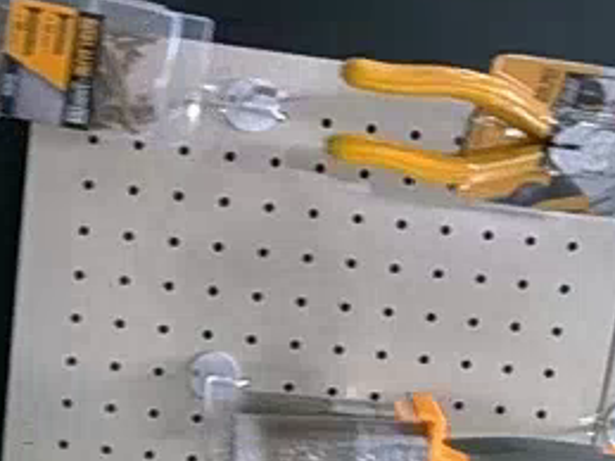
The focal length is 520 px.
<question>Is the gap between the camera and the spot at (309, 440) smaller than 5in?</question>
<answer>no</answer>
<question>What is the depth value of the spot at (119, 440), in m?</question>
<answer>0.337m</answer>
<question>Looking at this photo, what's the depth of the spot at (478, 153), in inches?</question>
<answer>10.4in</answer>
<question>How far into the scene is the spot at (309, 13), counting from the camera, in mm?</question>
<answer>340mm</answer>
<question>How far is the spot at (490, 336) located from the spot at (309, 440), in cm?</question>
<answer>17.0cm</answer>
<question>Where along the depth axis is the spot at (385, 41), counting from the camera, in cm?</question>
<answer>35.0cm</answer>
